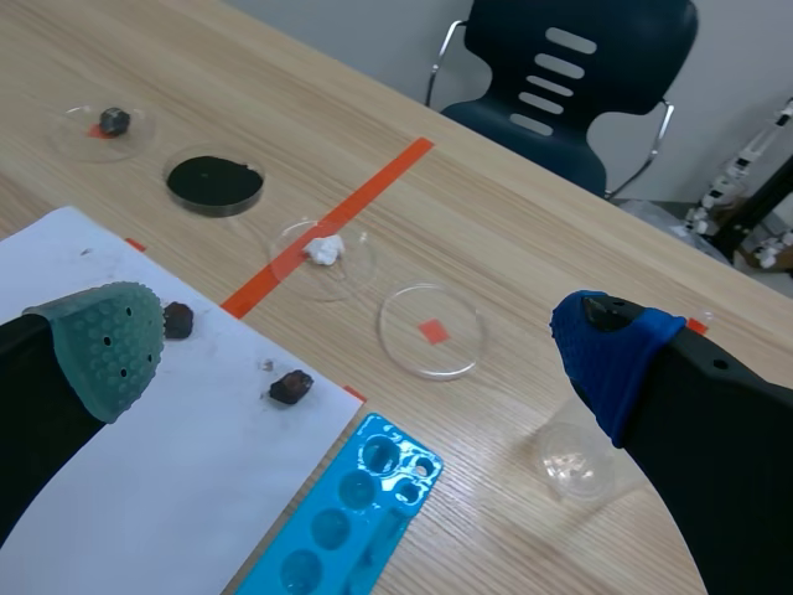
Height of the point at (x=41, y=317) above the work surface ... 9.7 inches
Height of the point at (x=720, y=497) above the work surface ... 10.3 inches
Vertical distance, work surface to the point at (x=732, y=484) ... 10.4 inches
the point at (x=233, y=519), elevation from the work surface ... 0.0 inches
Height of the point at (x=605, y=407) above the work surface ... 9.7 inches
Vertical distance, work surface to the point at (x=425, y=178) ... 0.0 inches
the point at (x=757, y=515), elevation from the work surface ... 10.5 inches
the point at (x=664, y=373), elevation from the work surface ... 10.3 inches
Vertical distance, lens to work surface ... 12.8 inches
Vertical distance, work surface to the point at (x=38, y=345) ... 9.7 inches
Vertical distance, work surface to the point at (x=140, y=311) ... 9.3 inches
